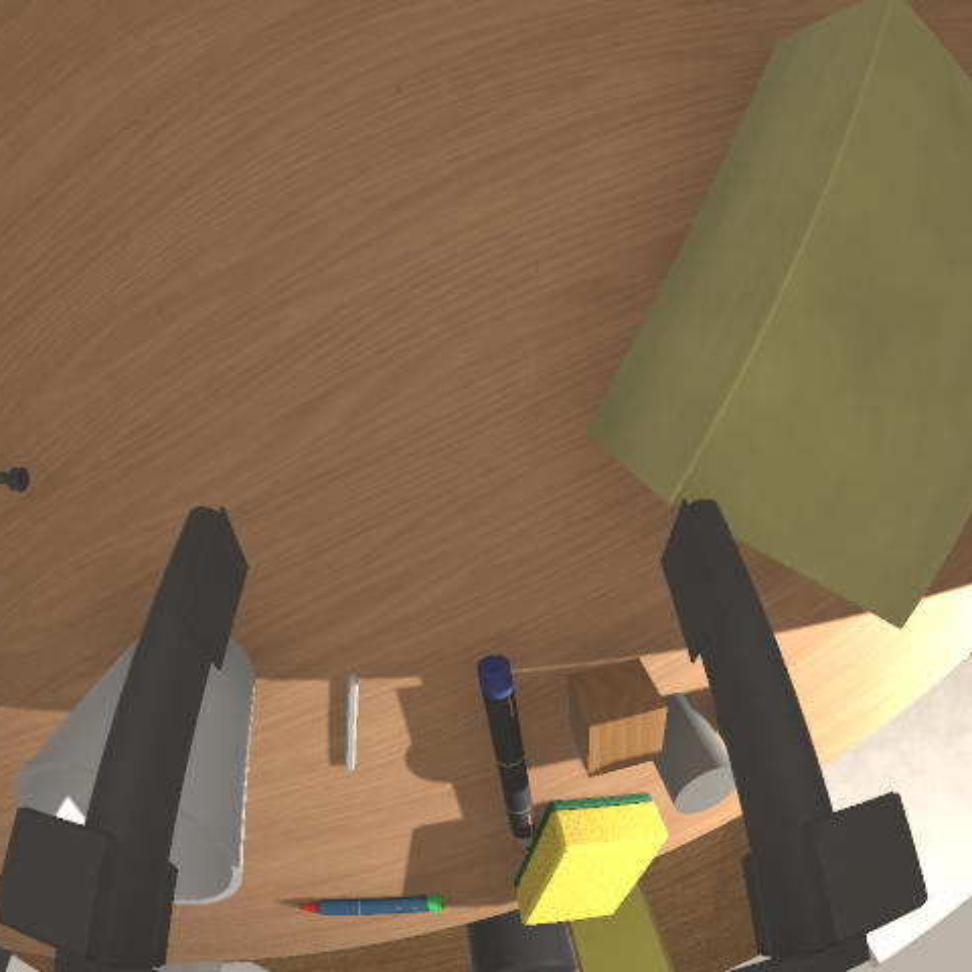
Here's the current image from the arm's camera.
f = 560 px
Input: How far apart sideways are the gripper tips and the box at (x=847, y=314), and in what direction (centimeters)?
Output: 10.1 cm to the right
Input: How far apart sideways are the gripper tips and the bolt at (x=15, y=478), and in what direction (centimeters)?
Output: 16.7 cm to the left
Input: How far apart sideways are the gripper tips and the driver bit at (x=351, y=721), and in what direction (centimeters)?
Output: 4.5 cm to the left
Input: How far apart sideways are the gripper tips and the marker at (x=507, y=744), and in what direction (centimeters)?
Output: 2.2 cm to the right
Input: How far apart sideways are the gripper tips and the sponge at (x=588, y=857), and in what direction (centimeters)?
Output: 6.7 cm to the right
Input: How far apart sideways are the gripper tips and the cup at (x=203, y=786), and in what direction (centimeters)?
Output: 7.3 cm to the left
